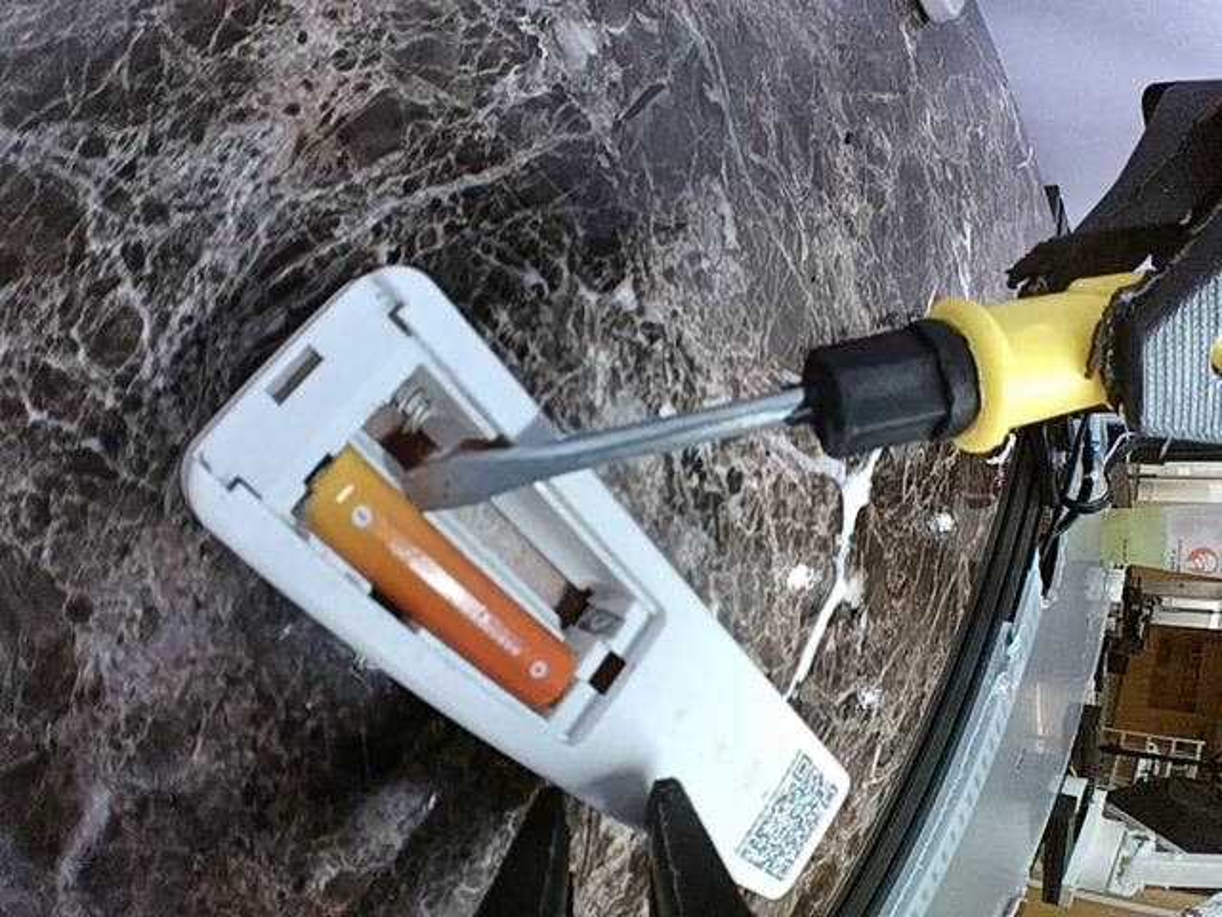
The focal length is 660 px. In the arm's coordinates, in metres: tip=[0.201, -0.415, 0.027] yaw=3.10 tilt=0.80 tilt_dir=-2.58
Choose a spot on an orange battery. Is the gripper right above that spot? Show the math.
Orange battery: at (363, 516)
Spot straight below the gripper: (548, 773)
Error right in the picture ≈ -0.036 m
Error up in the picture ≈ 0.050 m
Picture right, in the arm's axes = (cos(yaw), sin(yaw)) = (cos(3.10), sin(3.10)) = (-0.999, 0.042)
Picture up, in the arm's axes = (-sin(yaw), cos(yaw)) = (-0.042, -0.999)
Move = error right × picture right + error up × picture up = -0.036 × (-0.999, 0.042) + 0.050 × (-0.042, -0.999) = (0.034, -0.051) m
Target = tip + move = (0.201, -0.415) + (0.034, -0.051) = (0.235, -0.466) m
Length of the move = √(0.034² + (-0.051)²) = 0.061 m
Lined up (within 0.02 m)? 0.061 ≥ 0.02, so no
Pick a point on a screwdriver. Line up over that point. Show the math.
Screwdriver: at (974, 371)
Spot straight below the gripper: (548, 773)
Error right in the picture ≈ 0.014 m
Error up in the picture ≈ 0.064 m
Picture right, in the arm's axes = (cos(yaw), sin(yaw)) = (cos(3.10), sin(3.10)) = (-0.999, 0.042)
Picture up, in the arm's axes = (-sin(yaw), cos(yaw)) = (-0.042, -0.999)
Move = error right × picture right + error up × picture up = 0.014 × (-0.999, 0.042) + 0.064 × (-0.042, -0.999) = (-0.017, -0.063) m
Target = tip + move = (0.201, -0.415) + (-0.017, -0.063) = (0.184, -0.478) m
Length of the move = √((-0.017)² + (-0.063)²) = 0.065 m
Already lined up (within 0.02 m)? 0.065 ≥ 0.02, so no
